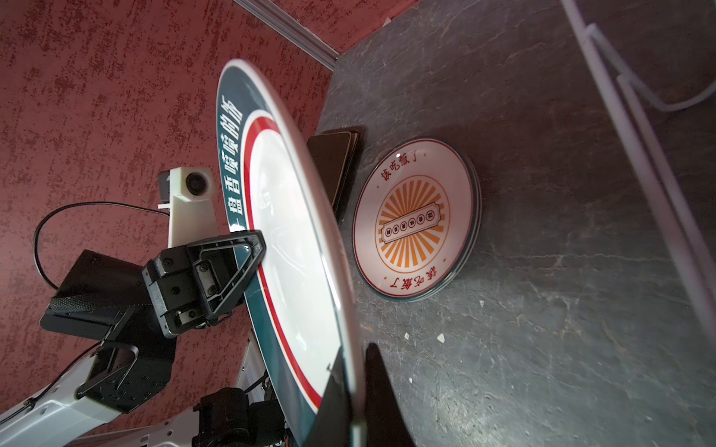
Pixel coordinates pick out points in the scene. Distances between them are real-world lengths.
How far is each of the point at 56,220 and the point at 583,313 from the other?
2.661ft

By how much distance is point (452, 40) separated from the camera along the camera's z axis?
0.367 m

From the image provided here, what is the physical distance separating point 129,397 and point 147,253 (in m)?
0.394

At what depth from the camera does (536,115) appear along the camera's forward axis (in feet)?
0.822

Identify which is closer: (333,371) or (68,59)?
(333,371)

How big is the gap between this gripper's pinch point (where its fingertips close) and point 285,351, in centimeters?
11.2

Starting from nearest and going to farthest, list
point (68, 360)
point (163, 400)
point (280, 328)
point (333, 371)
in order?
1. point (333, 371)
2. point (280, 328)
3. point (68, 360)
4. point (163, 400)

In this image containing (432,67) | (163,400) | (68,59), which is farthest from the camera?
(163,400)

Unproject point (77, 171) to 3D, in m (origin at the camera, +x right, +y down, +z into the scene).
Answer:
(-0.543, -0.084, 0.493)

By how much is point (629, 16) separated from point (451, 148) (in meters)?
0.165

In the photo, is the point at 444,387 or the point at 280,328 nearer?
the point at 280,328

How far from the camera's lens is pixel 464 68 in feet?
1.104

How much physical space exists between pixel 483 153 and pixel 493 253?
109mm

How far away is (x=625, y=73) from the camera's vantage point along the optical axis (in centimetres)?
20.4

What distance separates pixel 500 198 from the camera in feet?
0.853

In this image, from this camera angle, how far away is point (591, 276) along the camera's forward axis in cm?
19.3

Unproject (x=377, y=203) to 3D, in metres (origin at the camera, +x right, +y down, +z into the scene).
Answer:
(0.038, -0.020, 0.397)

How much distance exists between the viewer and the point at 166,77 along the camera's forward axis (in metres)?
0.547

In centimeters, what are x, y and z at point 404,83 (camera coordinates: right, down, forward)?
(8.7, -21.6, 43.4)

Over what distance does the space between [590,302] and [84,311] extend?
435 mm

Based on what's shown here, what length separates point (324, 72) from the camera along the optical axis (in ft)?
2.438

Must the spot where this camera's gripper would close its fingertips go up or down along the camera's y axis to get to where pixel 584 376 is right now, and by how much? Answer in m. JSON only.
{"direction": "down", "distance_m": 0.058}

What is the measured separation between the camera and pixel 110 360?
0.902 ft

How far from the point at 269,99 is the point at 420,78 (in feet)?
1.282

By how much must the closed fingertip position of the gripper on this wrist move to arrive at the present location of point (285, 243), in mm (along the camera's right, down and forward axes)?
(-45, -34, 76)

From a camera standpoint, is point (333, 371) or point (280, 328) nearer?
point (333, 371)

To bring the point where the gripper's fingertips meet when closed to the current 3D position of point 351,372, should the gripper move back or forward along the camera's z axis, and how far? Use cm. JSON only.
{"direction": "back", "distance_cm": 2.8}
